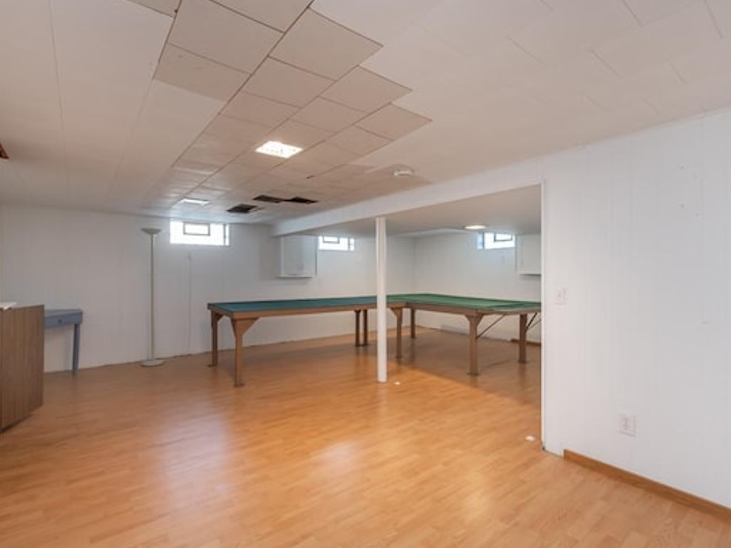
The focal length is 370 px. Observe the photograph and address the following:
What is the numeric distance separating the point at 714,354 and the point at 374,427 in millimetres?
2363

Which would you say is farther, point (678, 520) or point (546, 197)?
point (546, 197)

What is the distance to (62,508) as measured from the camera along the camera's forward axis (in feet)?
6.89

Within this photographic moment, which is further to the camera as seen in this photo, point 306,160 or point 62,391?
point 62,391

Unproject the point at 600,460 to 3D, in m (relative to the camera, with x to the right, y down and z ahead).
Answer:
(1.59, 1.26, 2.53)

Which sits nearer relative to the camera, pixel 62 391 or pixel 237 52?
pixel 237 52

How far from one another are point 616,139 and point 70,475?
421 cm

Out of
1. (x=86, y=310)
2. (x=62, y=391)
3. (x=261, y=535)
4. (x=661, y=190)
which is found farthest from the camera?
(x=86, y=310)

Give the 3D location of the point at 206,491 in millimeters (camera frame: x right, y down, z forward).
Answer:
(-971, 1326, 2274)

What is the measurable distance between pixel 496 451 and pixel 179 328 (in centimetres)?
531

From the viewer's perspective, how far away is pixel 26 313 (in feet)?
11.1

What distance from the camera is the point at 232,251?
676 cm

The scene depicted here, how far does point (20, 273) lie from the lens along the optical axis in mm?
5046

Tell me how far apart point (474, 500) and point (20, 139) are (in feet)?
12.3

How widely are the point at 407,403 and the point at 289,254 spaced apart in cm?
414

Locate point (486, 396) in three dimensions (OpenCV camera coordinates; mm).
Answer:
(1306, 1322, 4057)

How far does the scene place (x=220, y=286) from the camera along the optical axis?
6645 mm

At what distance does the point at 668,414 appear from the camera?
225cm

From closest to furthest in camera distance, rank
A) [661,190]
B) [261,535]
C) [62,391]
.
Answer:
1. [261,535]
2. [661,190]
3. [62,391]

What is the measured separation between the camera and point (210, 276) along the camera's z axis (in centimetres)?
654

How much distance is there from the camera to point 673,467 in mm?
2229

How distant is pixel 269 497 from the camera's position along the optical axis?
7.26 ft

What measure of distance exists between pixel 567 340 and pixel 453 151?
1.61m
